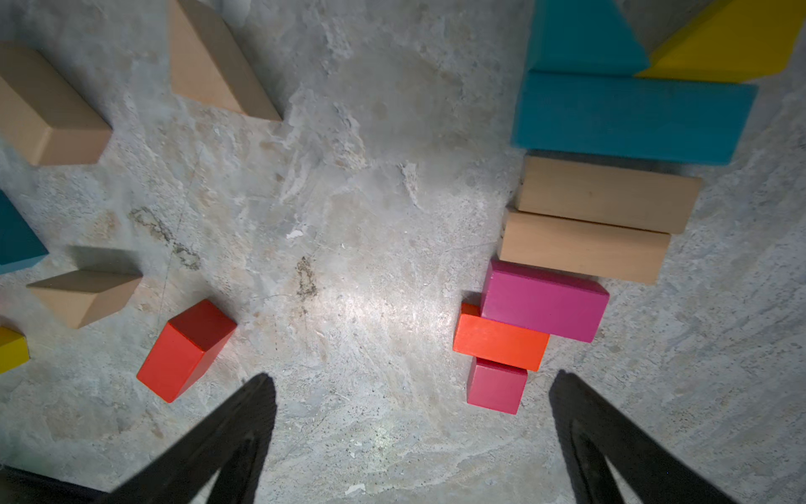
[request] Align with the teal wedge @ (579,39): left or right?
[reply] right
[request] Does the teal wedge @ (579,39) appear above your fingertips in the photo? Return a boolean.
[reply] true
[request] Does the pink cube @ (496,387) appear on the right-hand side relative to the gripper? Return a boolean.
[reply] true
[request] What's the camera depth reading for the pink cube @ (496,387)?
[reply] 0.169 metres
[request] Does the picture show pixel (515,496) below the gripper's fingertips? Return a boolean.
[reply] true
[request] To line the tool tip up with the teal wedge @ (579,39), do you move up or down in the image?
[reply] up
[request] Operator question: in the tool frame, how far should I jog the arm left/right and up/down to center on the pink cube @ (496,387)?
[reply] right: 0.051 metres; down: 0.056 metres
